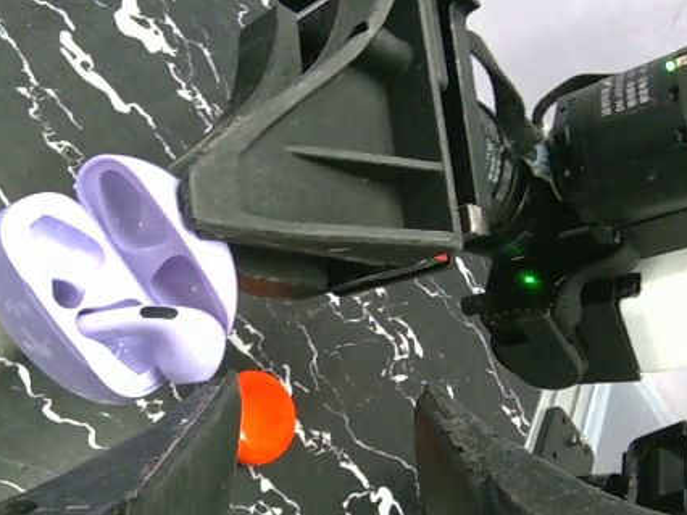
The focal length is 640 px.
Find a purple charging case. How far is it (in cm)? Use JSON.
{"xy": [62, 259], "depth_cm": 13.1}
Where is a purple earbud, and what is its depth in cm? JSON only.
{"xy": [179, 341], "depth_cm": 13.2}
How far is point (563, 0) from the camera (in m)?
0.52
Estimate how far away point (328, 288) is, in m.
0.21
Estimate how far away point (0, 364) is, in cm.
27.1
